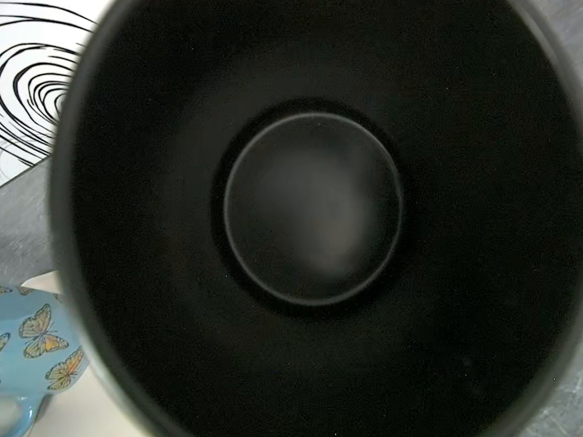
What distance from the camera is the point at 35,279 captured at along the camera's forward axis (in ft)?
1.657

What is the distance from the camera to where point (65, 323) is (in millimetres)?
396

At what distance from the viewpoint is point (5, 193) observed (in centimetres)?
67.4

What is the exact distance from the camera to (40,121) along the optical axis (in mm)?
641

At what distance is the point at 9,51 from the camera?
541 mm

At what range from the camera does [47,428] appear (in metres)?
0.412

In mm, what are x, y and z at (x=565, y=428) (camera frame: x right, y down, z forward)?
(149, 106, 197)

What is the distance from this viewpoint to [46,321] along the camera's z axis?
1.252ft

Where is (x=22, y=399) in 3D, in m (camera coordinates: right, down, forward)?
(-0.253, 0.159, 0.405)

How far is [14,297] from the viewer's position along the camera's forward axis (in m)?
0.369

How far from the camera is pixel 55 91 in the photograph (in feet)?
1.959

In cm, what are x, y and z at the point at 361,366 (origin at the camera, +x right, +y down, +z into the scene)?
(1.7, 3.3, 9.1)
